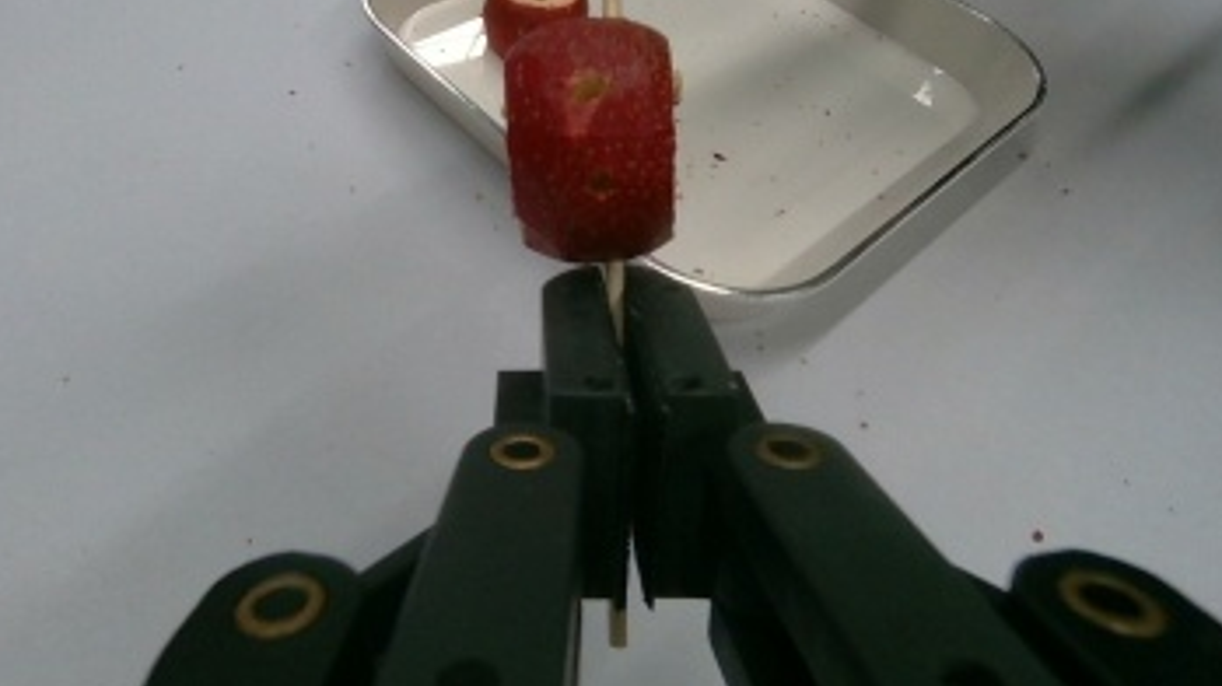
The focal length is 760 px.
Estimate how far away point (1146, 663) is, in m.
0.050
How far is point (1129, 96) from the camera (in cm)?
23.7
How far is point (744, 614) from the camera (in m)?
0.066
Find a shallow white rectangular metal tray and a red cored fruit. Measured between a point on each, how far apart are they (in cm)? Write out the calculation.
Shallow white rectangular metal tray: pixel (859, 85), depth ≈ 22.3 cm
Red cored fruit: pixel (589, 124), depth ≈ 7.3 cm
Offset in the image plane ≈ 10.1 cm
Depth offset = 22.3 - 7.3 = 15.0 cm
Distance = √(offset in the image plane² + depth offset²) = √(10.1² + 15.0²) = 18.1 cm
